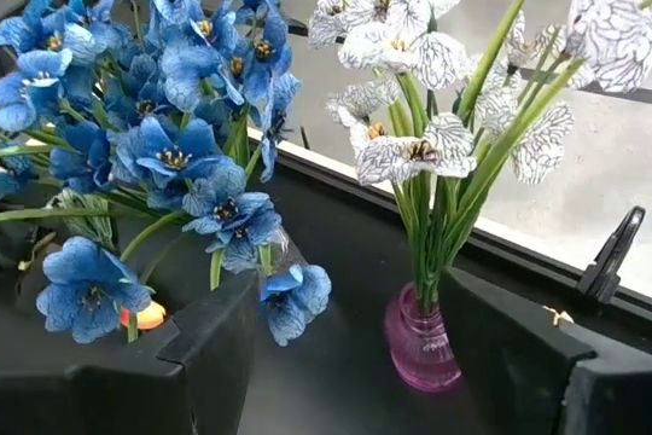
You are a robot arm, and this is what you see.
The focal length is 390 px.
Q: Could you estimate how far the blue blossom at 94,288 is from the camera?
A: 137mm.
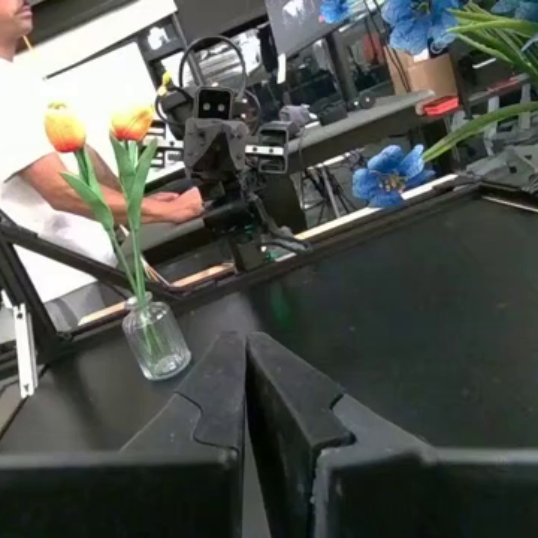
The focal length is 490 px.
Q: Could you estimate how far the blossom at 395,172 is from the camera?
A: 226mm.
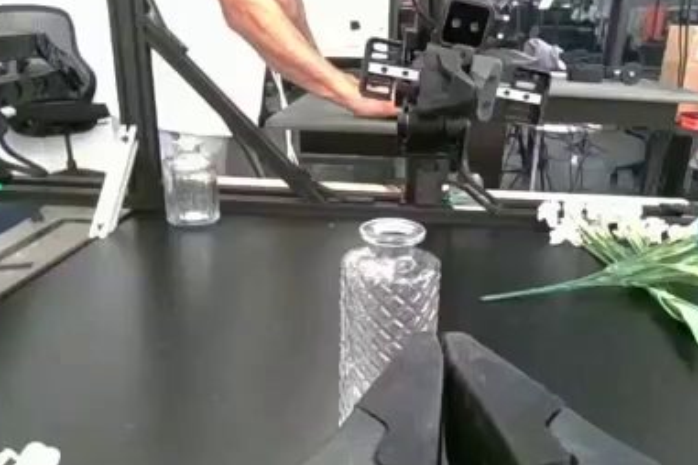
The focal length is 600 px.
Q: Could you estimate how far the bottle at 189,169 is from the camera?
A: 688mm.
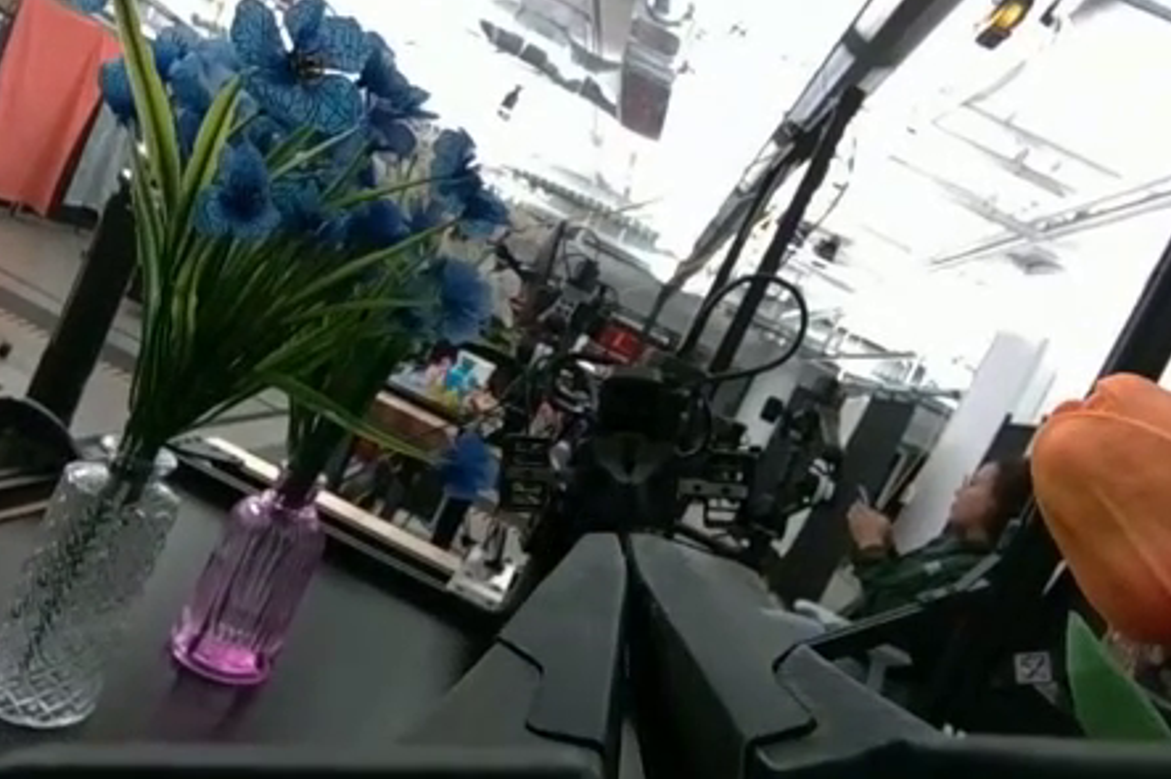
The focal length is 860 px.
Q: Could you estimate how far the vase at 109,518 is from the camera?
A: 386mm.
